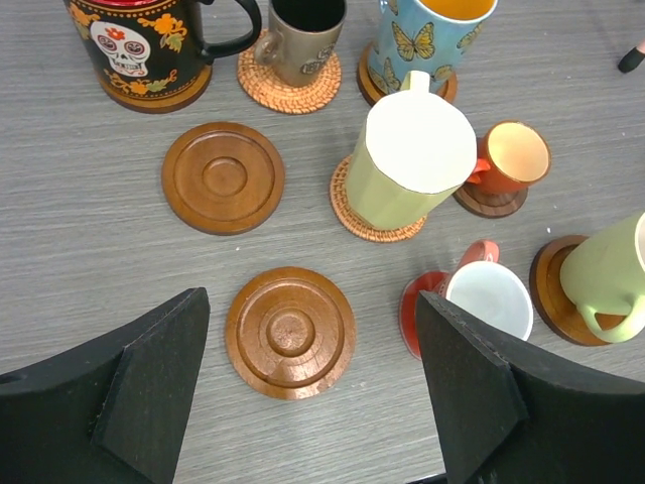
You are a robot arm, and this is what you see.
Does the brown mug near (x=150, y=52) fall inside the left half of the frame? Yes
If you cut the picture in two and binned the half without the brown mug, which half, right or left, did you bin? Right
